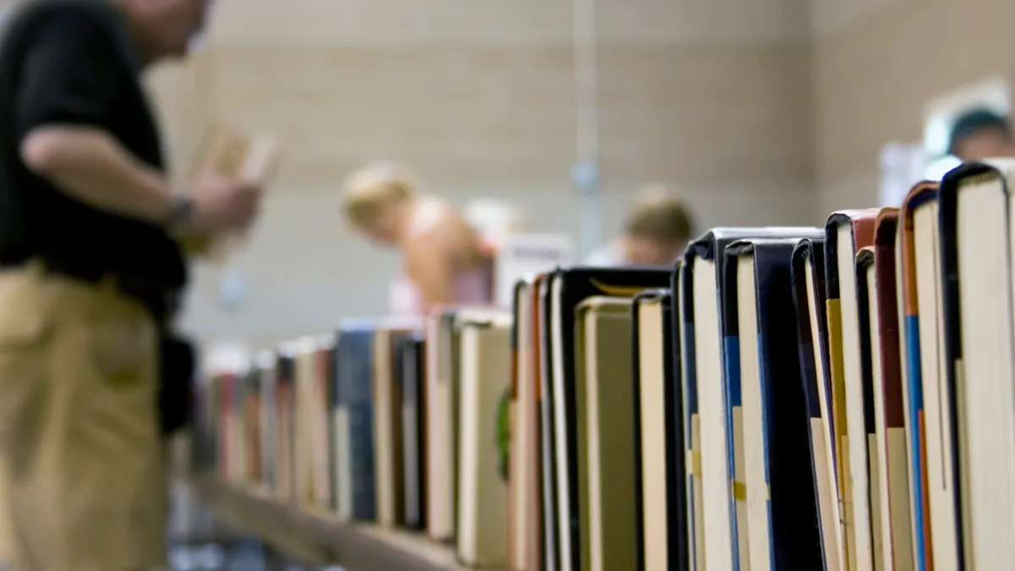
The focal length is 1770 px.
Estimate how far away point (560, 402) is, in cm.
138.7
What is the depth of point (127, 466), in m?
1.903
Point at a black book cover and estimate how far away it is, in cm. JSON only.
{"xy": [781, 409], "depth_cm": 116.4}
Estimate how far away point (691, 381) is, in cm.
122.9
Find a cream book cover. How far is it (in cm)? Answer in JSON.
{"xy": [482, 440], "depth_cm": 161.7}
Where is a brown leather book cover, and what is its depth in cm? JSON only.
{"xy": [893, 388], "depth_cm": 108.4}
